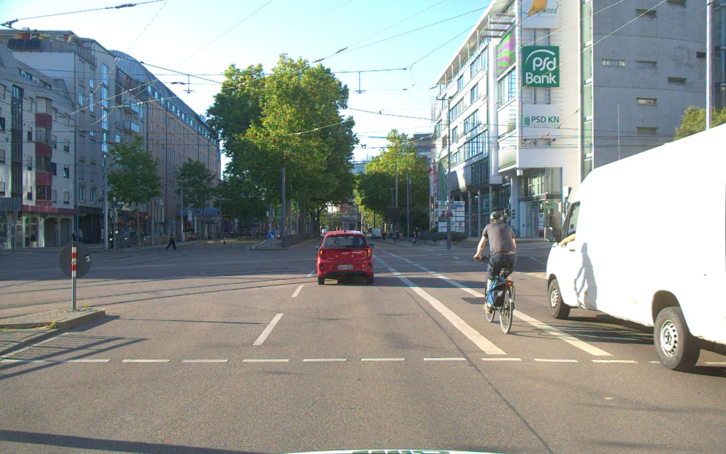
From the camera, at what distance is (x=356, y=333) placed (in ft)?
28.5

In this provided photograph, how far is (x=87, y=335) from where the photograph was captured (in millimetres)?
8537

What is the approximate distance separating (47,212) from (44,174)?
13.3 ft

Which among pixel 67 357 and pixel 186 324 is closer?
pixel 67 357

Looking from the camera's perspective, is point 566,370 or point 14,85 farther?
point 14,85

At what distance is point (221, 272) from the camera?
21.9 metres

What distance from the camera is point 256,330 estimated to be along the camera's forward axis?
8.89 m

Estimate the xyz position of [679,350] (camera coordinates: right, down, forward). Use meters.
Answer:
(3.54, 1.32, 6.81)

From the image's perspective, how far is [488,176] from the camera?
71984 millimetres

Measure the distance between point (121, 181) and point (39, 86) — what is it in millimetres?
17039

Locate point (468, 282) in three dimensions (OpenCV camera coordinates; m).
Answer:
(2.94, 1.46, 17.08)

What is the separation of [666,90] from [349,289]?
4943 cm

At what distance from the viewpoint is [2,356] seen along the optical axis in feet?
23.4

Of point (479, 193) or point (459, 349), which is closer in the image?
point (459, 349)

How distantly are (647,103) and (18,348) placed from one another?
5565 cm

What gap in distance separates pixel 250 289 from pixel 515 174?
55332mm

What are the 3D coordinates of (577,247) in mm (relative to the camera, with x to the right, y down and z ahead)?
(3509, 316, 9956)

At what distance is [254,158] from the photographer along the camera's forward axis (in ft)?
179

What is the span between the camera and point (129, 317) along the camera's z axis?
1028cm

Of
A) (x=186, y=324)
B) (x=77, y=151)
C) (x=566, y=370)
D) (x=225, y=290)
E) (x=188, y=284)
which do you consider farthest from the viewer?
(x=77, y=151)

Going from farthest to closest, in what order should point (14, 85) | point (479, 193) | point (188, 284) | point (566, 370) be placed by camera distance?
1. point (479, 193)
2. point (14, 85)
3. point (188, 284)
4. point (566, 370)

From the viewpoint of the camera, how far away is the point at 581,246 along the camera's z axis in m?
9.65

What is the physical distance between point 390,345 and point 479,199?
7204cm
